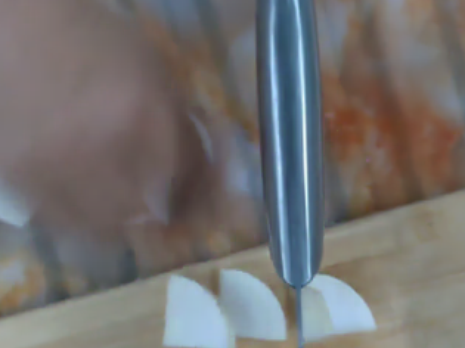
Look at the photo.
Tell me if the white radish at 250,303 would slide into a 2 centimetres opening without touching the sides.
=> no
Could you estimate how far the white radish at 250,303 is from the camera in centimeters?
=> 34.0 centimetres or so.
